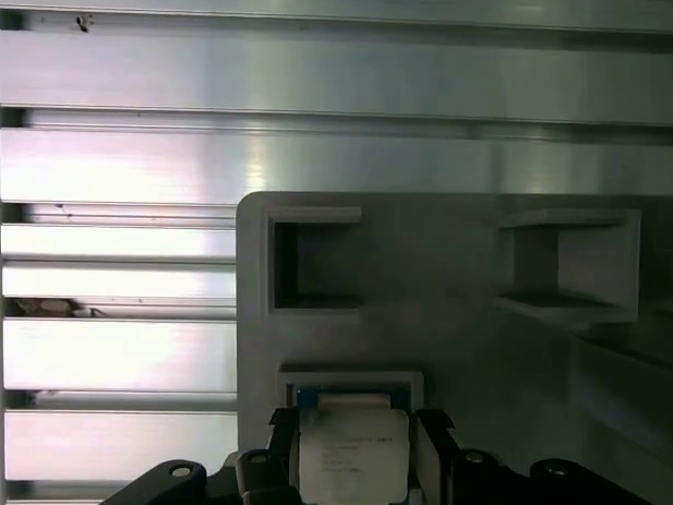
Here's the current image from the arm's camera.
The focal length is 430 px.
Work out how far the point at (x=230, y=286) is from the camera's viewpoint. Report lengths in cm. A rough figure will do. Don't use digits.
Eighteen centimetres.
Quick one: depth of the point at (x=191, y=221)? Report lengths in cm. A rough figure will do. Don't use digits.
Eighteen centimetres.
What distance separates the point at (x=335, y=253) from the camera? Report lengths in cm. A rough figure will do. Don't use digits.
Eighteen centimetres.
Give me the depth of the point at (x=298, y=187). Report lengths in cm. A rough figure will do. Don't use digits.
Eighteen centimetres.
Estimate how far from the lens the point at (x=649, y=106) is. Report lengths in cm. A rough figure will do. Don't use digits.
Nineteen centimetres.
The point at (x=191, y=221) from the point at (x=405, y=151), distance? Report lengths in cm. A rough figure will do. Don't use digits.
Ten centimetres.
